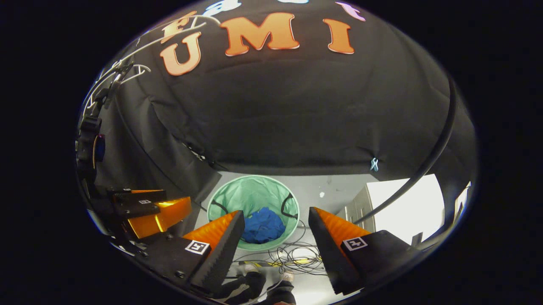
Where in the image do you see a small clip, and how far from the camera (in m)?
(373, 164), 1.012 m

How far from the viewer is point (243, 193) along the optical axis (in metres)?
0.689

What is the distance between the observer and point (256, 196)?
73.5 centimetres

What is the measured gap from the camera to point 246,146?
3.361 feet

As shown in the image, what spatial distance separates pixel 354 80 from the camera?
55.4cm

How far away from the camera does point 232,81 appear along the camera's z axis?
63.0 cm

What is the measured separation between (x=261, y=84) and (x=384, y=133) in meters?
0.964

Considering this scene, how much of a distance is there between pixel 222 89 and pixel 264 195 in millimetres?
739

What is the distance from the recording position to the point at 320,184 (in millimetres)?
1171

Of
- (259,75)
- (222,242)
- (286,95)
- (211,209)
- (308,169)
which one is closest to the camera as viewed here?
(222,242)

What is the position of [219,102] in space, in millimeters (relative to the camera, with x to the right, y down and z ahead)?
(-331, -374, 737)

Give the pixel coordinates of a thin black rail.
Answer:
[430, 158]

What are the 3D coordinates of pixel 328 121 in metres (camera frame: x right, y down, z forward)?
(0.362, -0.246, 0.796)

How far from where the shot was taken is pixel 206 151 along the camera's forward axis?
1.099 m

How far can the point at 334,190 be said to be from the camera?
1100 millimetres

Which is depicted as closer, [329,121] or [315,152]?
[329,121]

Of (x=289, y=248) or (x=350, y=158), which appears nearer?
(x=289, y=248)

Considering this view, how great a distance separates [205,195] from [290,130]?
1.029 meters

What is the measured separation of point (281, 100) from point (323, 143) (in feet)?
1.533
